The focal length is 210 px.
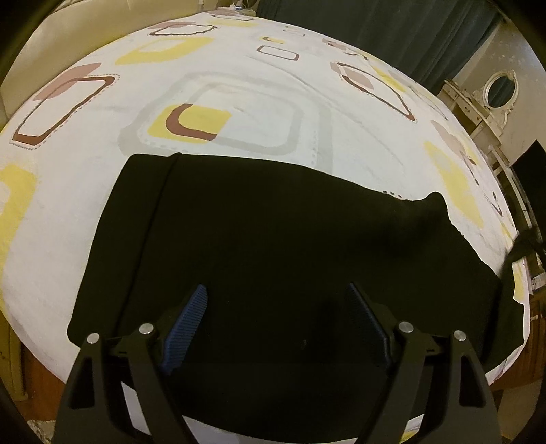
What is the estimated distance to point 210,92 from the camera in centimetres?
23.7

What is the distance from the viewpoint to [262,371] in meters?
0.09

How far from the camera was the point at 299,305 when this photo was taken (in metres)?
0.12

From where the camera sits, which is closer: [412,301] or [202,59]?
[412,301]

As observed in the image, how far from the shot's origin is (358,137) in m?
0.26

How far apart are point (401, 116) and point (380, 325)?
1.691 ft

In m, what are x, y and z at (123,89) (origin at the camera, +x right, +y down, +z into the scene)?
(-0.246, -0.222, 0.210)

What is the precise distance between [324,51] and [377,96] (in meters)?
0.33

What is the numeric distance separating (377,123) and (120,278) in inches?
16.16

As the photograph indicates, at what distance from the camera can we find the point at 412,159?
0.29 metres

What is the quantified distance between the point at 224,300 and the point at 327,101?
0.33 meters

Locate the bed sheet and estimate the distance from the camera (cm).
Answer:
(238,102), 23.6 cm

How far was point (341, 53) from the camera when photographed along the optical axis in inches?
23.25

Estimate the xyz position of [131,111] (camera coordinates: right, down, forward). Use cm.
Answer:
(-18.8, -15.2, 19.1)

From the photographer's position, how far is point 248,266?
12.2 centimetres

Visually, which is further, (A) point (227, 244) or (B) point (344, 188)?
(B) point (344, 188)

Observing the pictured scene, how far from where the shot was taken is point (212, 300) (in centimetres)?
10.9

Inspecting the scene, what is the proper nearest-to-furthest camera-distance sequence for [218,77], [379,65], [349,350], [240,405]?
[240,405] < [349,350] < [218,77] < [379,65]
